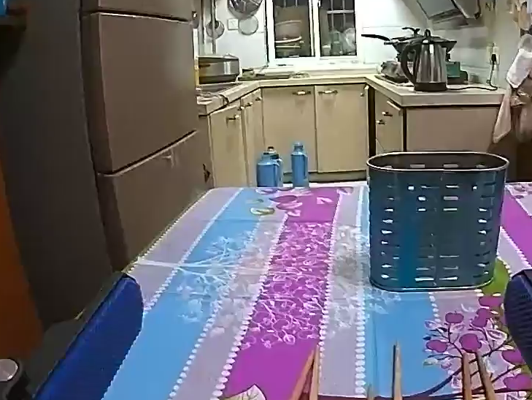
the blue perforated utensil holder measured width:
0.143 m
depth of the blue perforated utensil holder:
0.454 m
